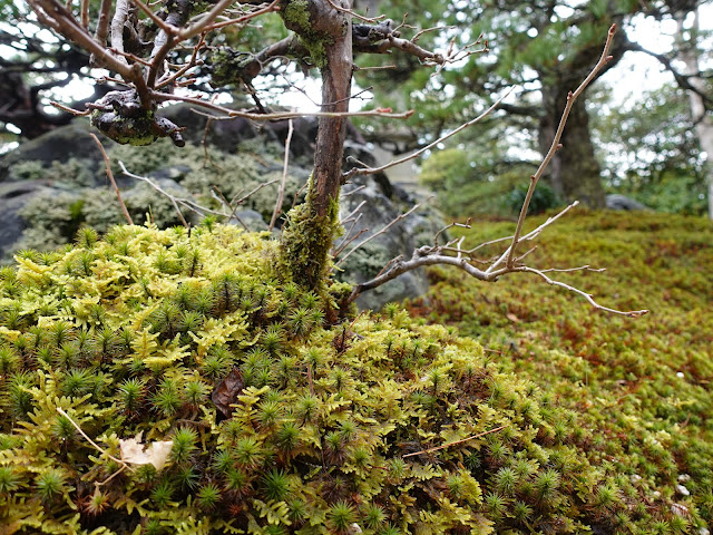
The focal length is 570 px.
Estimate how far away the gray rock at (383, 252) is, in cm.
73.9
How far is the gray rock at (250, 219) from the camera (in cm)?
66.7
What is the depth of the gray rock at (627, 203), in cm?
224.2
